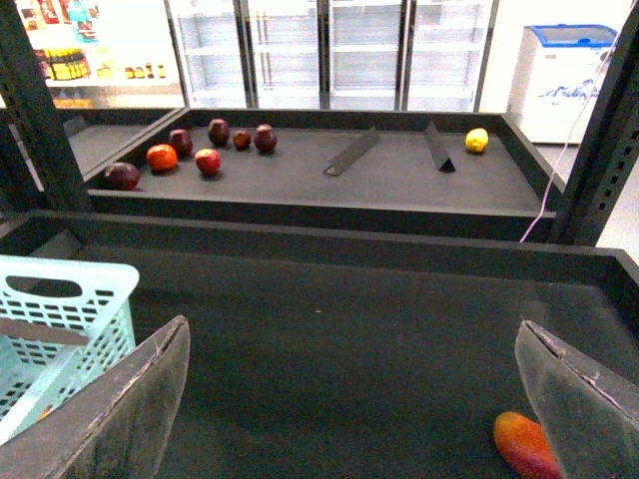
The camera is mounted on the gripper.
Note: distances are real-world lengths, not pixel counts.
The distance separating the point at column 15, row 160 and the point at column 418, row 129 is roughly 123.6 cm.
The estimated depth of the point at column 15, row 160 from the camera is 86.9 cm.
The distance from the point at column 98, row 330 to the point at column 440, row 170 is 101.8 cm.
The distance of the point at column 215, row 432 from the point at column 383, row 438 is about 22.0 cm.
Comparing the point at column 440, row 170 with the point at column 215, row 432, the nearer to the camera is the point at column 215, row 432.
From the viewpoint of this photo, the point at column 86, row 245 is 90.6 cm away.
